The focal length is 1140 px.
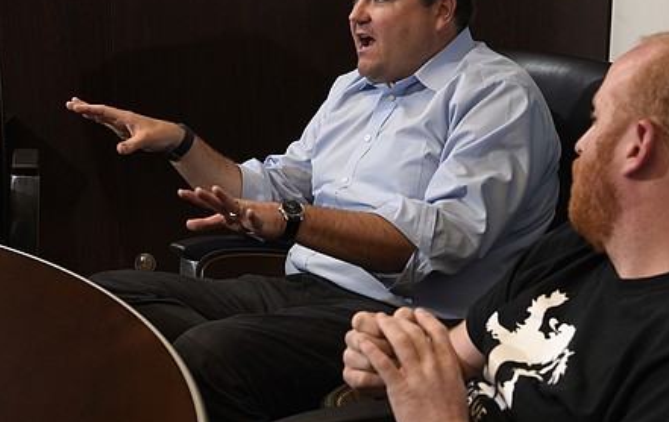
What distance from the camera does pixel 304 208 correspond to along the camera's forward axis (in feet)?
6.41

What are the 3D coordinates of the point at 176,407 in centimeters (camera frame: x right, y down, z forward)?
(-16, 20, 118)

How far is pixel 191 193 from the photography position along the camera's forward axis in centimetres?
181

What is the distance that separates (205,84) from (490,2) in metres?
0.90

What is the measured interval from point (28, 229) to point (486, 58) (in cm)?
104

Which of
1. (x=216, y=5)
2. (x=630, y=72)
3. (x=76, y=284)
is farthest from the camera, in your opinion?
(x=216, y=5)

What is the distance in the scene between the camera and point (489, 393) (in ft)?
4.44

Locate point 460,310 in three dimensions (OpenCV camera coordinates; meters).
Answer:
(0.23, 0.18, 2.09)

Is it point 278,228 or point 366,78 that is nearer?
point 278,228

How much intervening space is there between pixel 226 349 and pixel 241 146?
5.87 feet

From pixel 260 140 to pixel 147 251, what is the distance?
0.50 meters

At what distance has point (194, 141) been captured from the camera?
2.38 m

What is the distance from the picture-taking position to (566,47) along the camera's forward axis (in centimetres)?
350

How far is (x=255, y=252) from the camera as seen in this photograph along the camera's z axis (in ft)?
7.12

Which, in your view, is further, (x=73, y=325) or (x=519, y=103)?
(x=519, y=103)

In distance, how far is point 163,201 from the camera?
3.56 meters

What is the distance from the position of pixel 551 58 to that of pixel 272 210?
0.63 meters

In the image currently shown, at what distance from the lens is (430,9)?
2.23m

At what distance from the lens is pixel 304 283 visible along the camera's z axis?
2233mm

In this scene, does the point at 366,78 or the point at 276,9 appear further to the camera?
the point at 276,9

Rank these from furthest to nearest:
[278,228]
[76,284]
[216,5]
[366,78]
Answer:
[216,5] > [366,78] > [278,228] > [76,284]

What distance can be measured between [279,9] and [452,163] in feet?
5.10

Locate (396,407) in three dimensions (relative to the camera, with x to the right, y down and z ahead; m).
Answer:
(0.07, 0.21, 1.24)
